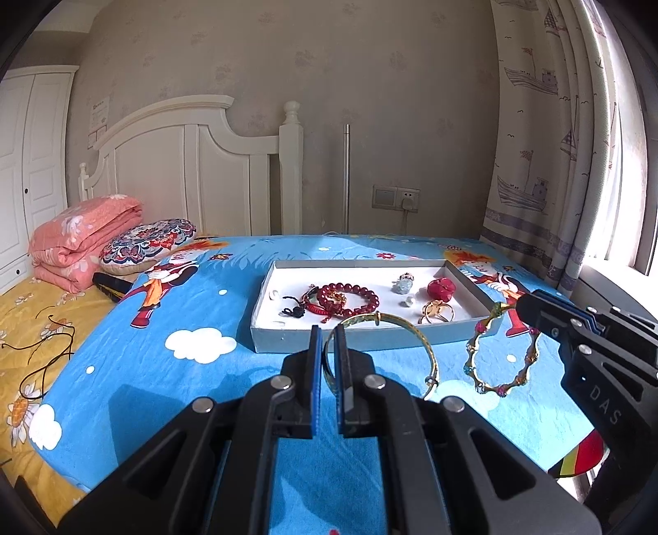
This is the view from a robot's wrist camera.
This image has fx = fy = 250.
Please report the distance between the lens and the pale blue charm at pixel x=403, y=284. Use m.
approximately 0.357 meters
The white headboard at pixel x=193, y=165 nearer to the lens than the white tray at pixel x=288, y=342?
no
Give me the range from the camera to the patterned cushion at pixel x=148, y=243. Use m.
approximately 0.614 meters
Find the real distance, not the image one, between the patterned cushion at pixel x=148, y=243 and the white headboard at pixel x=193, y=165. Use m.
approximately 0.453 meters
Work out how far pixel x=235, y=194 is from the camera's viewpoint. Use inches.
approximately 36.2 inches
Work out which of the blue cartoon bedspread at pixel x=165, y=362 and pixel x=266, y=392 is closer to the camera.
pixel x=266, y=392
